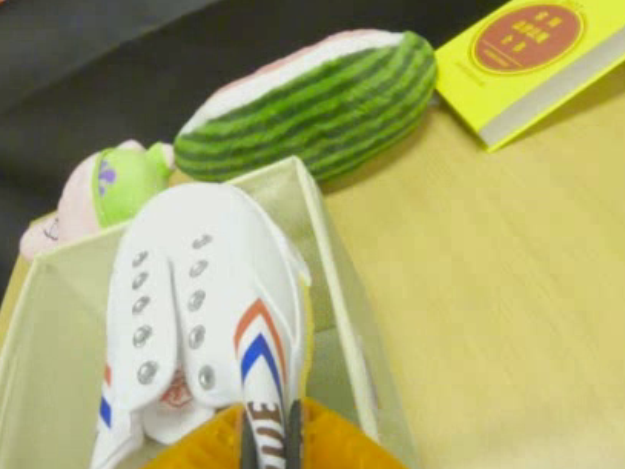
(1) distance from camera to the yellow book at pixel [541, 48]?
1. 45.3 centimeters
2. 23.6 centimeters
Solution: 1
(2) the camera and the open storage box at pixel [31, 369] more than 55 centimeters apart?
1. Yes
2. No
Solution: 2
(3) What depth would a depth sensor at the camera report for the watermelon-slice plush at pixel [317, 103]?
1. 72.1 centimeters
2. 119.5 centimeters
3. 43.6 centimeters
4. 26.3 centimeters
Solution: 3
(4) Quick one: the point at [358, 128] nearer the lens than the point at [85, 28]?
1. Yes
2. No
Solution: 1
